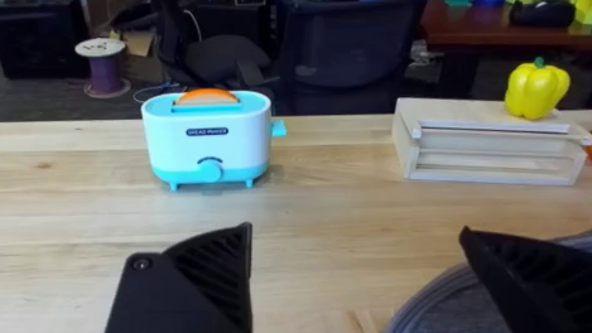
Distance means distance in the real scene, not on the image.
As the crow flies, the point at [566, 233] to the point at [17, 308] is 49.8 cm.
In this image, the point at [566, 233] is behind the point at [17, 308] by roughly 9.5 cm.
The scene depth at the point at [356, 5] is 131.8 cm.
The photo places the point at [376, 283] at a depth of 39.5 cm.
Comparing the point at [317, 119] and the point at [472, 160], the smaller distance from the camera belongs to the point at [472, 160].
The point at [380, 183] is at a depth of 51.8 cm.
